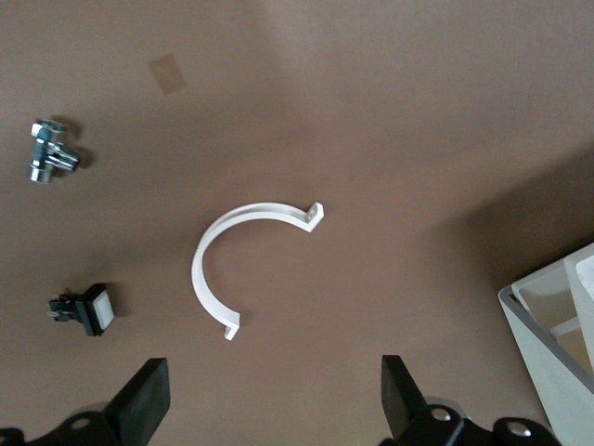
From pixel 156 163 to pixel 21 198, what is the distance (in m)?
0.140

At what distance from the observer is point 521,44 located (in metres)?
0.339

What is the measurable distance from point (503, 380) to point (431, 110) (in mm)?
439

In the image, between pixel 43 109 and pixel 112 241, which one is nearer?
pixel 43 109

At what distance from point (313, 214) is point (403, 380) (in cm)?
26.6

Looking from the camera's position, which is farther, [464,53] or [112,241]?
[112,241]

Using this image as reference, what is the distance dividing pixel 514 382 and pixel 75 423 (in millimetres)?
628

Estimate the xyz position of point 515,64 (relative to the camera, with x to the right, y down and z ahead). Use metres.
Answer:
(0.210, -0.158, 0.347)

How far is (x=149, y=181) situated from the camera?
36.0 centimetres

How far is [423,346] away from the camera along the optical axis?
19.62 inches

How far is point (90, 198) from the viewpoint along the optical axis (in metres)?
0.361

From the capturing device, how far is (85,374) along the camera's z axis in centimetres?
45.9

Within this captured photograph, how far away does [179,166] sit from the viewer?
1.171 ft

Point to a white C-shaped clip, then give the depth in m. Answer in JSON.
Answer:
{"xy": [200, 251], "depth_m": 0.390}

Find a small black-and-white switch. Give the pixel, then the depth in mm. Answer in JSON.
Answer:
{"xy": [86, 312], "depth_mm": 384}

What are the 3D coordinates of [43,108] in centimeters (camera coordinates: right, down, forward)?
(-23.1, -10.7, 32.1)

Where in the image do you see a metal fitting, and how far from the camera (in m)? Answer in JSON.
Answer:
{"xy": [51, 160], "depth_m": 0.330}

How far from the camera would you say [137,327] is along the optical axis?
17.14 inches

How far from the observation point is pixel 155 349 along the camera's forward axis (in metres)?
0.453
